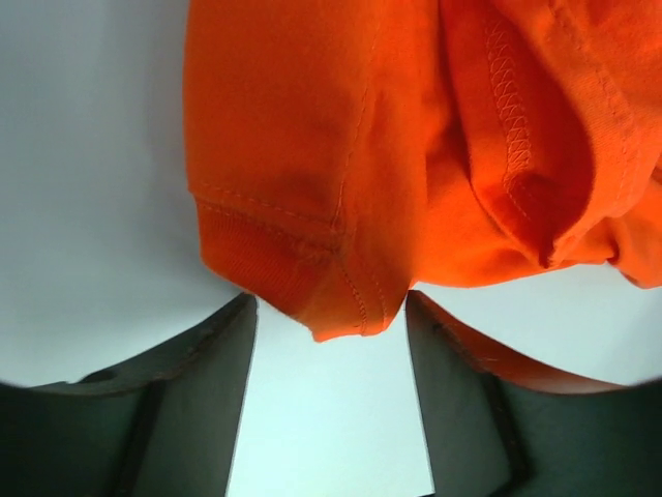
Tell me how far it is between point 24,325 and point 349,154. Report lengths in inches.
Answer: 4.4in
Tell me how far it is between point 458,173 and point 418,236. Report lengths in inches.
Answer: 1.0in
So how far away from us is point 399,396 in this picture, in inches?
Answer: 8.7in
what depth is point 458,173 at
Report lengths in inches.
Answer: 5.2in
